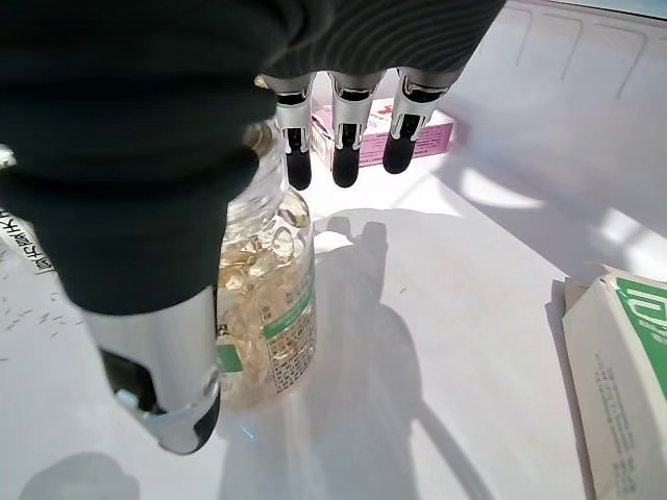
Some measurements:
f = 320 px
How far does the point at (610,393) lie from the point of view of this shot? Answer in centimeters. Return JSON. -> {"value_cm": 12.0}
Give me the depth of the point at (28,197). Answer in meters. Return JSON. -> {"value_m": 0.044}
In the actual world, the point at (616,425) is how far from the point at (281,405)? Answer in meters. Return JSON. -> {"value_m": 0.124}
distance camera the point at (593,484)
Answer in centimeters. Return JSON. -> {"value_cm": 11.4}
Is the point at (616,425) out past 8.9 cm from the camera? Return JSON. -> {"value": true}
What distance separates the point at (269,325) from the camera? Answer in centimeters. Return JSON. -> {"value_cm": 11.3}
